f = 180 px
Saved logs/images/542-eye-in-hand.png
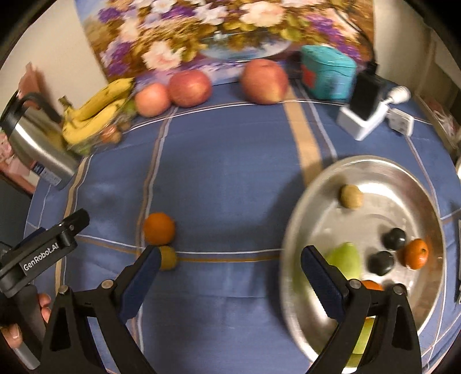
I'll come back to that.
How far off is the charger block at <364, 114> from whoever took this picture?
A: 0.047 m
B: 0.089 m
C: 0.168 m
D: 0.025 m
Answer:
C
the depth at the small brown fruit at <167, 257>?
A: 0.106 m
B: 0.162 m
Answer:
B
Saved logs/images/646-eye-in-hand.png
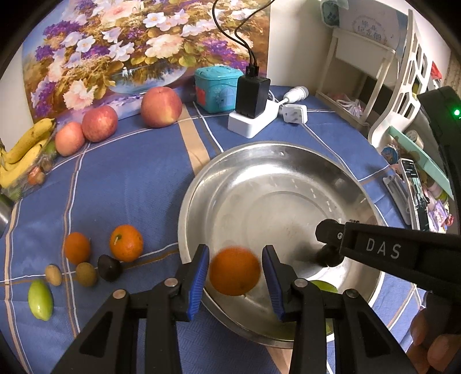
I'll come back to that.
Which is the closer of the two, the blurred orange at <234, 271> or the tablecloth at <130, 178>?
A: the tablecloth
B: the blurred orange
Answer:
B
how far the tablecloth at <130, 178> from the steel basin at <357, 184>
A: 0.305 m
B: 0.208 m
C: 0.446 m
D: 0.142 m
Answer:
A
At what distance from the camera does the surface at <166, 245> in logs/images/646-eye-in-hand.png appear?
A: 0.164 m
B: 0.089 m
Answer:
A
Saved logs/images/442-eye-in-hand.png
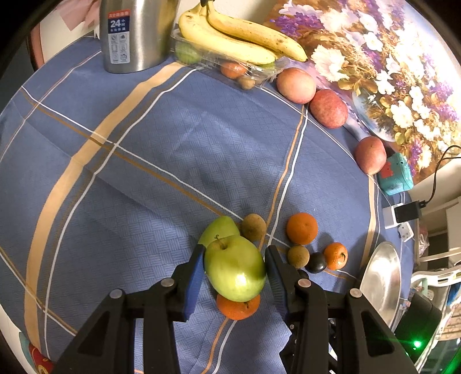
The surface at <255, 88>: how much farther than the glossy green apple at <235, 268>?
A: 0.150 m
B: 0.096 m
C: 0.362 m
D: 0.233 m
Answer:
A
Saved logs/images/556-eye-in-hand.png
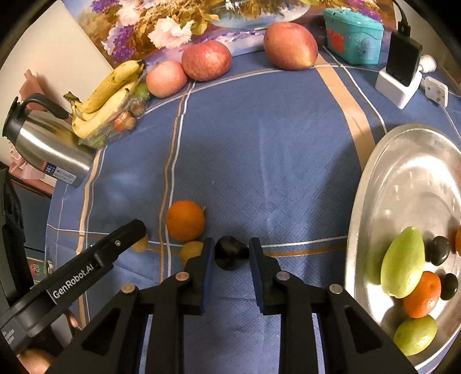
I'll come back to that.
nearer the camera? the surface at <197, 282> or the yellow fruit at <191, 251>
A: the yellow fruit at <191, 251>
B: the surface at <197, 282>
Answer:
B
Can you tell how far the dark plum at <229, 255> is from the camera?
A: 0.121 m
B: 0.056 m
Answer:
A
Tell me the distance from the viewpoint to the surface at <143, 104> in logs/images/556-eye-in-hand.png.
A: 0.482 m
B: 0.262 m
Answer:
B
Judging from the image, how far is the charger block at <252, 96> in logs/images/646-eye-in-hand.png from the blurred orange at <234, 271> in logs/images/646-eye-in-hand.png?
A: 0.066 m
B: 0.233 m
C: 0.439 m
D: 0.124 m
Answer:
B
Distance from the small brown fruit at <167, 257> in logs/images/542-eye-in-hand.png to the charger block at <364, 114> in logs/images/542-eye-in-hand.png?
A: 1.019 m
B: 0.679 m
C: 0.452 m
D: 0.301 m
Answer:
D
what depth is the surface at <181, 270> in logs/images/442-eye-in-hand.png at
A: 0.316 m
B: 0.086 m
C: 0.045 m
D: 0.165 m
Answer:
B
